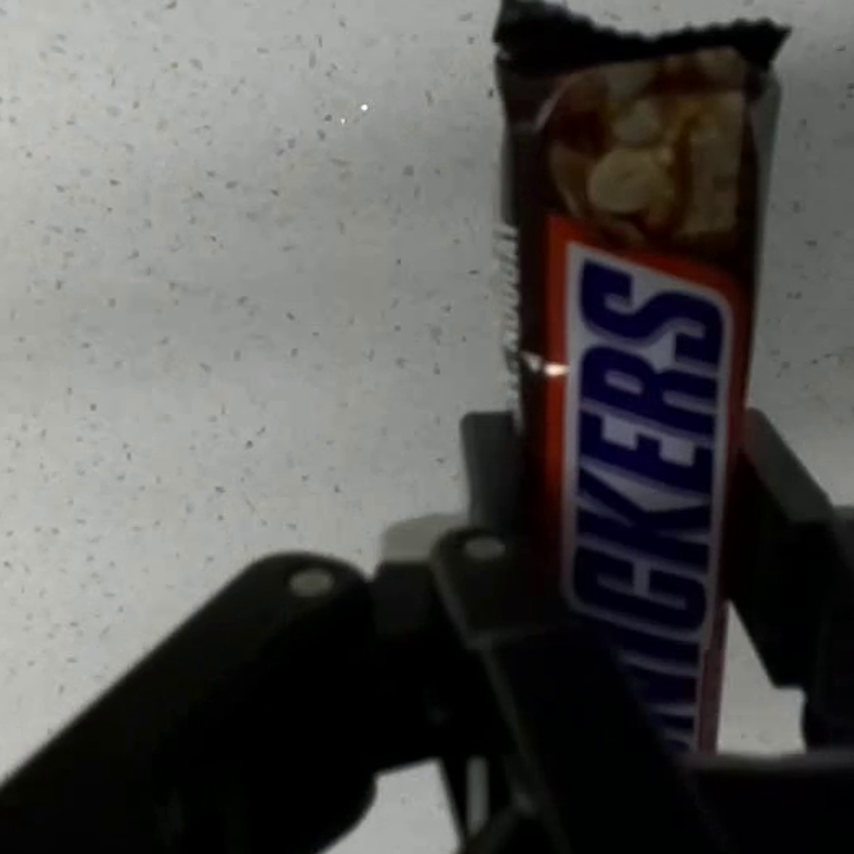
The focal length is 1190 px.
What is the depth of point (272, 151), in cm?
35.2
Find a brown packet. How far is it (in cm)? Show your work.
Location: (638, 110)
Edges: (506, 361), (745, 385)
Apparent size = √((745 - 506)² + (385 - 361)²) = 240 px
Real size ≈ 2.8 cm
Distance = focal length · real size / apparent size = 1190 · 2.8 / 240 = 13.9 cm
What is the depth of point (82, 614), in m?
0.418
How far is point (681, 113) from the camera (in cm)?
12.9
